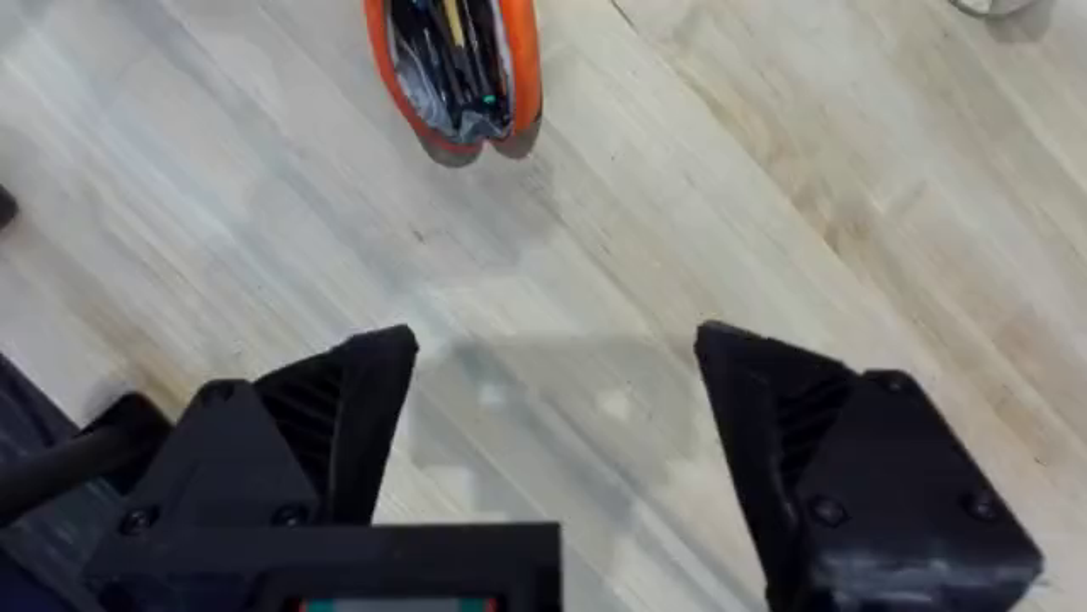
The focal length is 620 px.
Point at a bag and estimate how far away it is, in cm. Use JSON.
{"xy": [517, 50], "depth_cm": 33.6}
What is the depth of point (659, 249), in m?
0.437
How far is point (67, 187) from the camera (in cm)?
39.2
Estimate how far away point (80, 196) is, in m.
0.393
